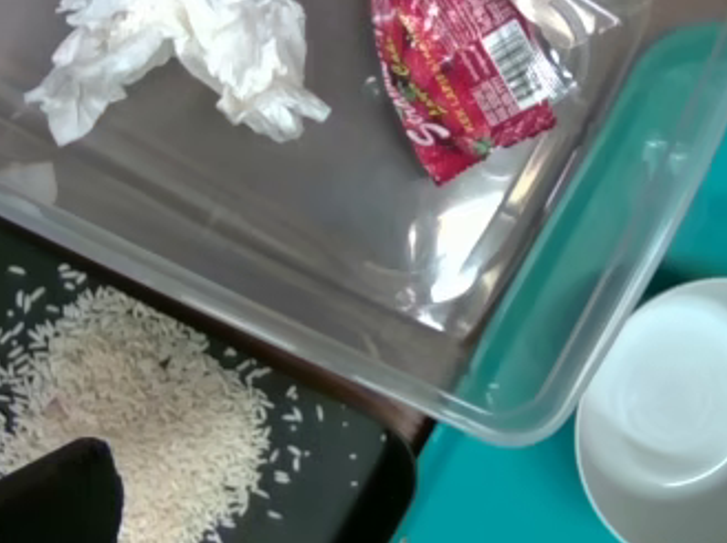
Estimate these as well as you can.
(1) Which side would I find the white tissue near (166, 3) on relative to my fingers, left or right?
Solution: Left!
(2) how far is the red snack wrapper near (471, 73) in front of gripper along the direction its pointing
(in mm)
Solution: About 210mm.
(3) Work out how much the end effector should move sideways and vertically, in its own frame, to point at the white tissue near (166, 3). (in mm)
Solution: Move the gripper 99mm left and 34mm up.
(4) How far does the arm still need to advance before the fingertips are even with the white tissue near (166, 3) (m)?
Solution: About 0.176m along the axis.
